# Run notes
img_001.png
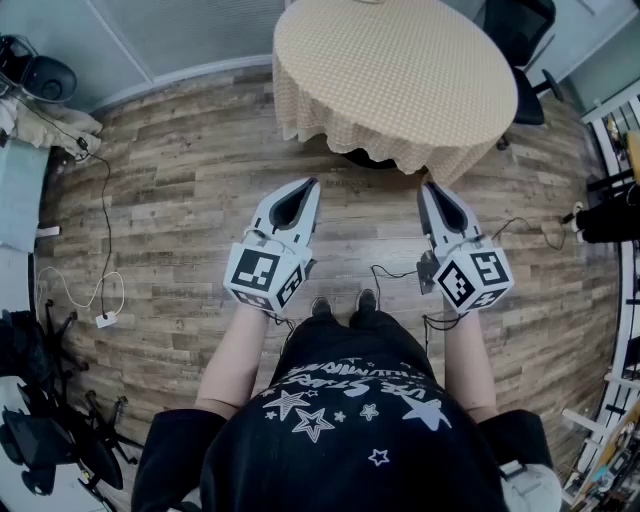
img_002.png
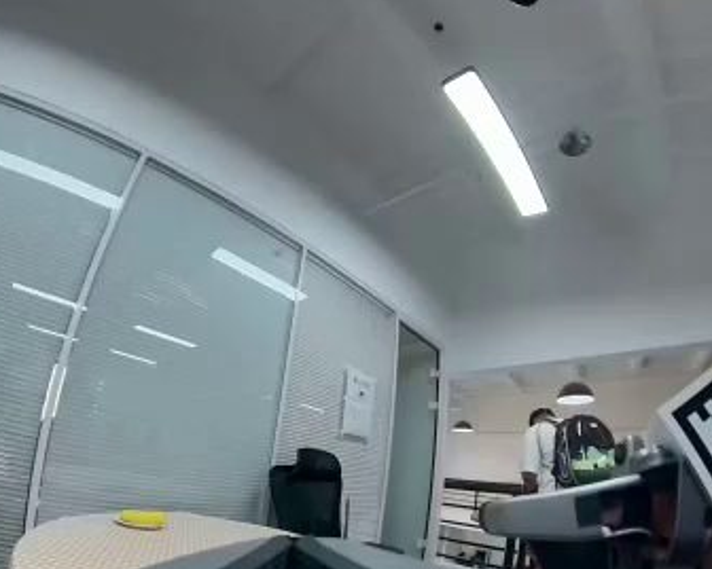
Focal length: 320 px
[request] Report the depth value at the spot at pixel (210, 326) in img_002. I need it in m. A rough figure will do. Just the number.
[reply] 1.4
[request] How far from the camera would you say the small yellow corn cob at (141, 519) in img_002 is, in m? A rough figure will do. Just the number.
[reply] 0.7
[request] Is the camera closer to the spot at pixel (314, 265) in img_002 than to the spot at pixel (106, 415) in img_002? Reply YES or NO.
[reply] NO
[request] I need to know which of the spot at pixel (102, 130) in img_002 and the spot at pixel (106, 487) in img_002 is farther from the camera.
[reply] spot at pixel (102, 130) in img_002
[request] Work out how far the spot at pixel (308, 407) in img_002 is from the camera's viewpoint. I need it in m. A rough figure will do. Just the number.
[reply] 1.7
